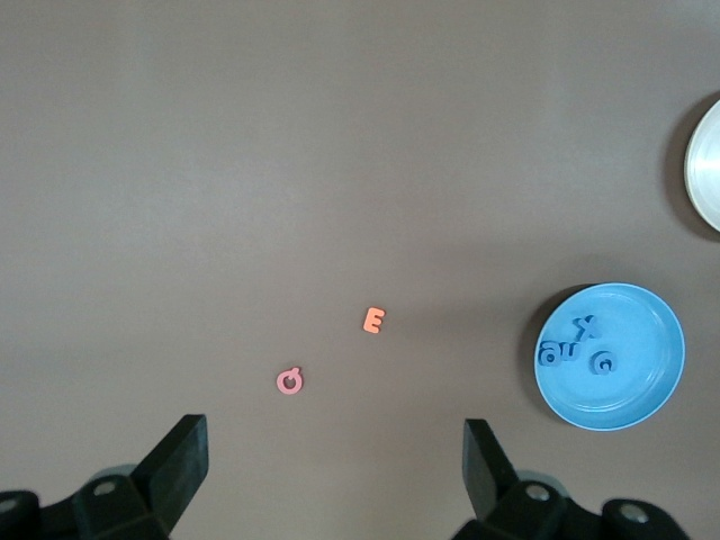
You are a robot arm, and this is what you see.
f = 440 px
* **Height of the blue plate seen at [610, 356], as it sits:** 2.5 centimeters
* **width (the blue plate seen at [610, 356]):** 19.0 centimeters
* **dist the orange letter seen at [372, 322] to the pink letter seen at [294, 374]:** 12.5 centimeters
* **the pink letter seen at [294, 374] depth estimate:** 57.7 centimeters
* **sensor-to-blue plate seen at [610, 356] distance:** 57.8 centimeters
